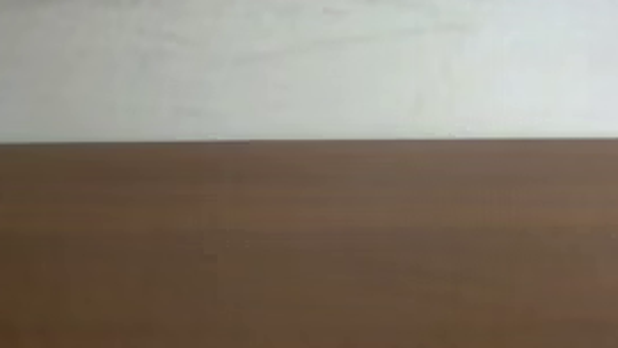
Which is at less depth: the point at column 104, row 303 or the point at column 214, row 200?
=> point at column 104, row 303
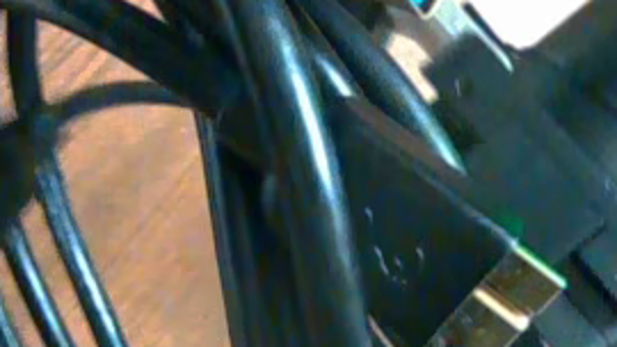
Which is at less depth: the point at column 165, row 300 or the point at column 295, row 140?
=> point at column 295, row 140
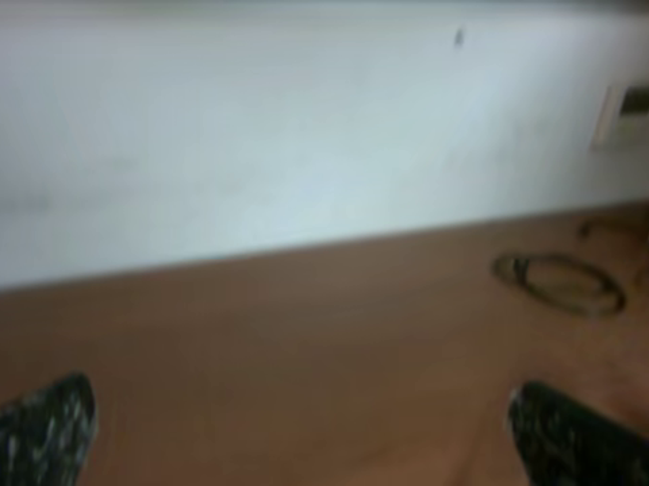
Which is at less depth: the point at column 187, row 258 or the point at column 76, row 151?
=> point at column 76, row 151
